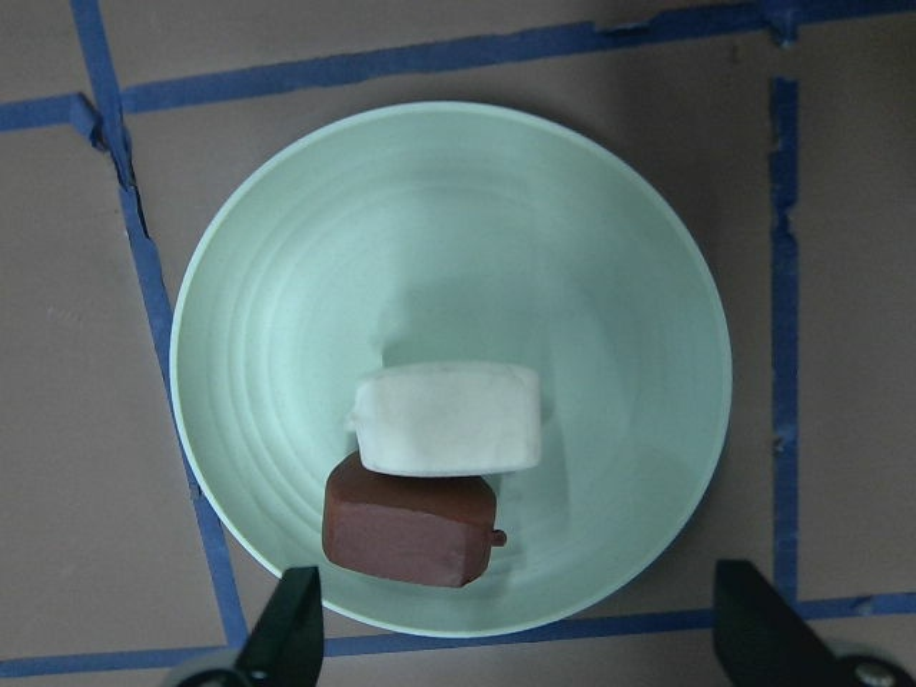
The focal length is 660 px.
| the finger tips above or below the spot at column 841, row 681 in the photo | above |
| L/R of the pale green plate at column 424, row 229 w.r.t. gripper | left |
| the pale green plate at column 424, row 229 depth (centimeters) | 24.4 |
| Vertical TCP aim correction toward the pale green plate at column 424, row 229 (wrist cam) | up |
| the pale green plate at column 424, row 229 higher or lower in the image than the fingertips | higher |
